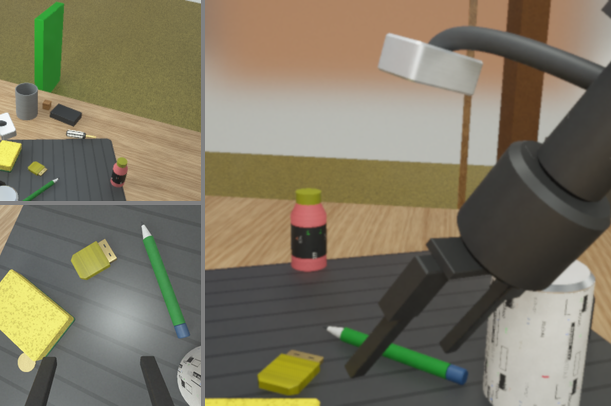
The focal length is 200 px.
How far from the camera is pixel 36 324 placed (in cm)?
22.1

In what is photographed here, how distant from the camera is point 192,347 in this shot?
0.724ft

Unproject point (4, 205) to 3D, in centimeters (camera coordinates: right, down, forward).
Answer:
(-14.5, -15.2, 29.1)

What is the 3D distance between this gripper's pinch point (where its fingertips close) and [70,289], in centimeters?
11.3

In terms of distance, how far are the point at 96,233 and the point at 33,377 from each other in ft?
0.67

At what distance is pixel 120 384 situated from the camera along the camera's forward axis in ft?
0.74

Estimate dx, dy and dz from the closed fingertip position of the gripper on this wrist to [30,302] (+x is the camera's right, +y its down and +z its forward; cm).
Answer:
(-8.0, -5.2, 5.6)

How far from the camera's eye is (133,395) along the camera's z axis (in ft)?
0.73

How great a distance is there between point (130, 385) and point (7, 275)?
0.646 ft

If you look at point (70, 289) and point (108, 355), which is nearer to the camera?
point (108, 355)

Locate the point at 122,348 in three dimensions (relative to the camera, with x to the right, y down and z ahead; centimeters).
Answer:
(2.6, 5.0, 23.2)

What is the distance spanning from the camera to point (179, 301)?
230 millimetres

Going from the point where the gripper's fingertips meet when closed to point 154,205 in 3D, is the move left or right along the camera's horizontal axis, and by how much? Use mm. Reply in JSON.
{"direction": "right", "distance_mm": 71}

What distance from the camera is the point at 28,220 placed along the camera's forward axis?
0.28 metres

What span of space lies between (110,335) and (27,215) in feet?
0.69

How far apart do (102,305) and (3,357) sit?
14.7cm

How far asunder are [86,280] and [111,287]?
3.4 cm

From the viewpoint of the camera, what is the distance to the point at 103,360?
233 millimetres

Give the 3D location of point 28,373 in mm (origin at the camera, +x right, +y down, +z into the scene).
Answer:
(-91, 86, 244)

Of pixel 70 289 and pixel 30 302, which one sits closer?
pixel 30 302

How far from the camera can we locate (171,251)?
24.1 centimetres

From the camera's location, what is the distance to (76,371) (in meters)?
0.23

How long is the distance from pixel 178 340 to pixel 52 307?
0.15 metres
